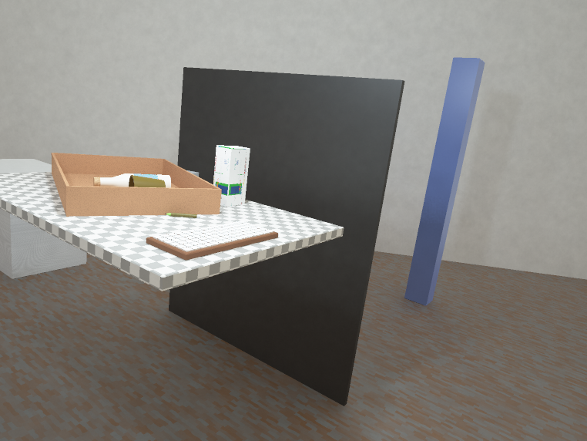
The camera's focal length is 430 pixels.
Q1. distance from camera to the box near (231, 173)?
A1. That's 4.4 ft.

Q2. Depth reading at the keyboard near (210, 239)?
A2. Depth: 3.1 ft.

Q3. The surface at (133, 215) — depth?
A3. The depth is 3.7 ft.

